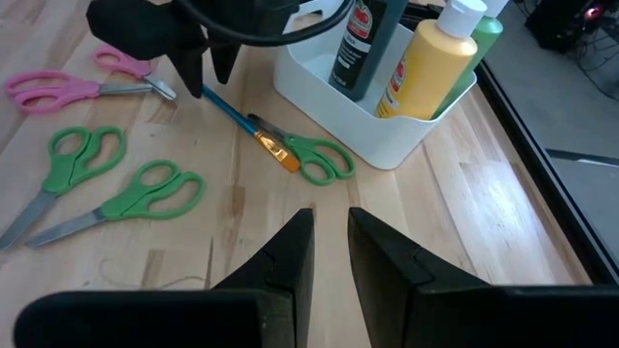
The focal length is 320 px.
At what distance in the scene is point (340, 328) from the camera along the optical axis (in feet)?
0.764

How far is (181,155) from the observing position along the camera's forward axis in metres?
0.292

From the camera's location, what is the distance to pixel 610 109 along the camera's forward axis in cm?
246.2

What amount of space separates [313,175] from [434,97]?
128 millimetres

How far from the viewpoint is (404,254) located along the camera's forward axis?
74mm

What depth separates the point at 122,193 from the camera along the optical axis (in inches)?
9.84

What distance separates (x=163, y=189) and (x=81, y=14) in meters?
0.287

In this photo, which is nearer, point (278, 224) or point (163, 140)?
point (278, 224)

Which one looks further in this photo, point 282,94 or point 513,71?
point 513,71

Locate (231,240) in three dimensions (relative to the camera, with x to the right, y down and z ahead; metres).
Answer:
(-0.062, 0.053, 0.254)

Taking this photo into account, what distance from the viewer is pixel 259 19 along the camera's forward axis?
0.245m

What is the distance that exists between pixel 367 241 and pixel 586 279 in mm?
346

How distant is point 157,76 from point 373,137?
9.56 inches

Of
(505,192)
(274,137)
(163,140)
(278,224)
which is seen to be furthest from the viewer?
(505,192)

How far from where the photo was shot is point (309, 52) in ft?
1.337

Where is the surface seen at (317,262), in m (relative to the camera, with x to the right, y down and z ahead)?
(0.006, 0.072, 0.260)

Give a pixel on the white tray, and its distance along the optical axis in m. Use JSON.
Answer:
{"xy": [367, 135], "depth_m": 0.311}

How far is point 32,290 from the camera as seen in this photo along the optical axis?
0.203 meters
